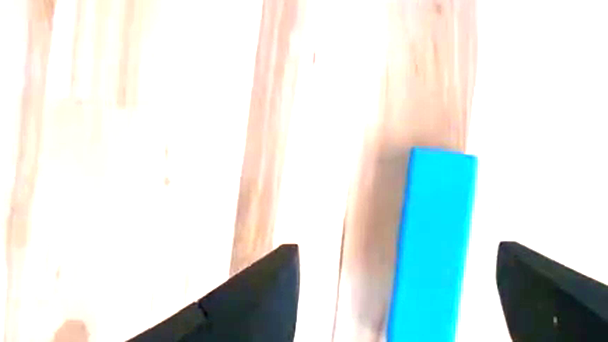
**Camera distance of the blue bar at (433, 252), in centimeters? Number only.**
15.9

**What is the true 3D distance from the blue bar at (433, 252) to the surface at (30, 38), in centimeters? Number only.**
18.5

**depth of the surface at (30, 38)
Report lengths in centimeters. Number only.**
20.3

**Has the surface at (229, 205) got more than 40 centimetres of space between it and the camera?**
no

